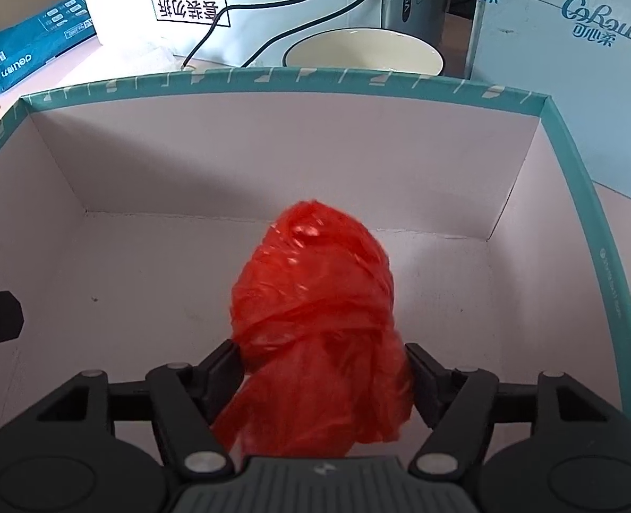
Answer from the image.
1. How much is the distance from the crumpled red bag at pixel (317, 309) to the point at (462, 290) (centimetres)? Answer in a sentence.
The real-world distance between the crumpled red bag at pixel (317, 309) and the point at (462, 290) is approximately 14.8 centimetres.
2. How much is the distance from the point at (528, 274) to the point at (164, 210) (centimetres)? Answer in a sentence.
The real-world distance between the point at (528, 274) and the point at (164, 210) is approximately 23.1 centimetres.
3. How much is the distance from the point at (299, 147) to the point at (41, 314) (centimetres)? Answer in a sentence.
The real-world distance between the point at (299, 147) and the point at (41, 314) is approximately 20.8 centimetres.
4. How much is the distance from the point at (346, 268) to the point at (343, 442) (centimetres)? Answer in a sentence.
The real-world distance between the point at (346, 268) and the point at (343, 442) is approximately 4.8 centimetres.
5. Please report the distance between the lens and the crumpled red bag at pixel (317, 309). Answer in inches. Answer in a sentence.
In this image, the depth of the crumpled red bag at pixel (317, 309) is roughly 4.2 inches.
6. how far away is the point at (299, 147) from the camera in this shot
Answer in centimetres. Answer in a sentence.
The point at (299, 147) has a depth from the camera of 20.2 centimetres.
